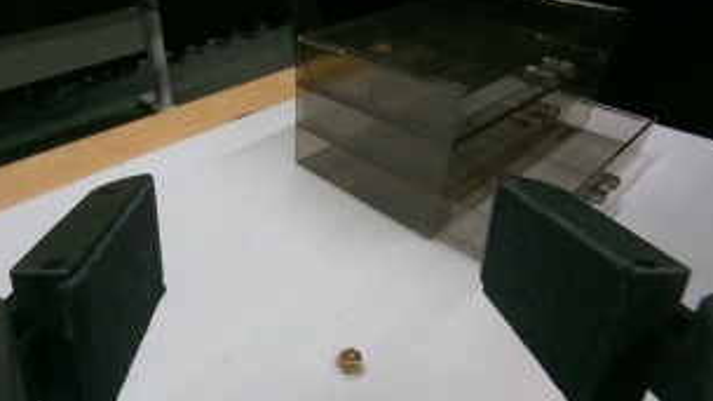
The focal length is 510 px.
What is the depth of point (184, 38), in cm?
241.4
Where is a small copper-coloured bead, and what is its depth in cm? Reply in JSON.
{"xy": [348, 359], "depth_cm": 25.7}
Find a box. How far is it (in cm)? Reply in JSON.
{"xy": [449, 83], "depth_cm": 28.1}
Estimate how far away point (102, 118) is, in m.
1.961
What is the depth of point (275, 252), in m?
0.330
